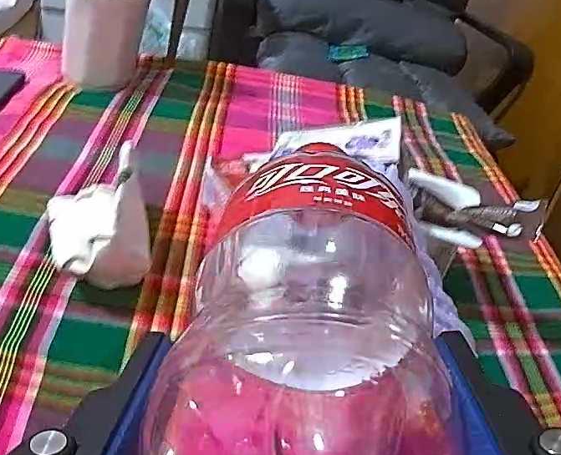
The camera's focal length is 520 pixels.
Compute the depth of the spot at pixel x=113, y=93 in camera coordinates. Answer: 0.453 m
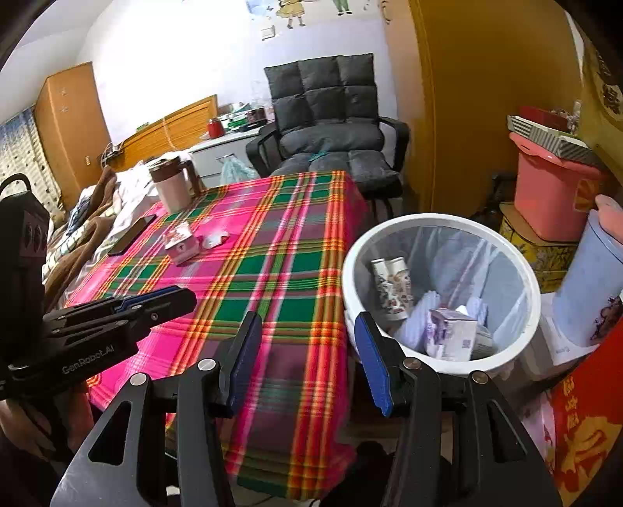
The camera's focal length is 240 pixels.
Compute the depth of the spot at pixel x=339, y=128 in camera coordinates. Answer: 0.811 m
